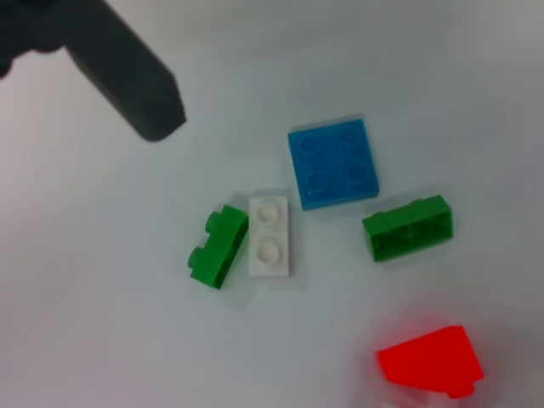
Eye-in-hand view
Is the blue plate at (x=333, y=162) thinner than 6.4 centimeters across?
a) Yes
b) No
a)

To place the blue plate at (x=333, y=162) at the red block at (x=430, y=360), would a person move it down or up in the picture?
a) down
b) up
a)

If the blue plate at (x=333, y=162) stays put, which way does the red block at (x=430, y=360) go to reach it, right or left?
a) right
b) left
b)

